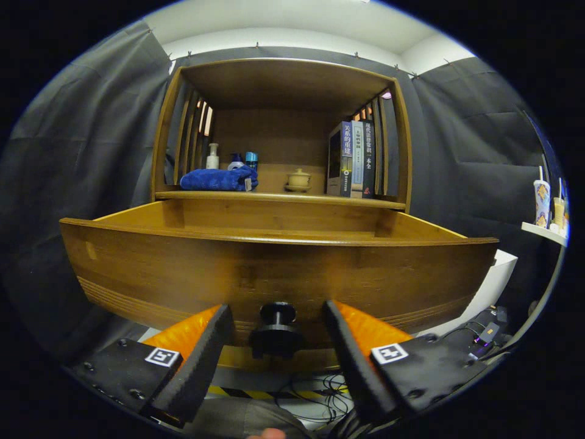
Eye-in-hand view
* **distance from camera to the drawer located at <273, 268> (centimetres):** 13.5
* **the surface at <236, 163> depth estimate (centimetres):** 68.6
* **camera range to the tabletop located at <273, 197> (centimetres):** 40.6
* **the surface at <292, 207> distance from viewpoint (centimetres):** 45.0
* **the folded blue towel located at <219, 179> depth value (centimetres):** 47.2
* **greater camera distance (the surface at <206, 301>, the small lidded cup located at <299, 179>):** small lidded cup located at <299, 179>
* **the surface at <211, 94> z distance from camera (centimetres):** 54.2
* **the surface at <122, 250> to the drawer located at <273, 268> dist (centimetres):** 13.6
